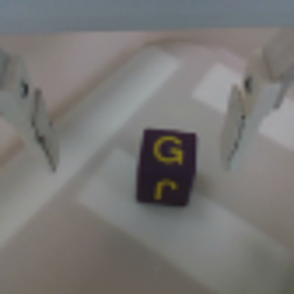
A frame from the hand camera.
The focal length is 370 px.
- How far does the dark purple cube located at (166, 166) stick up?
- 37 millimeters
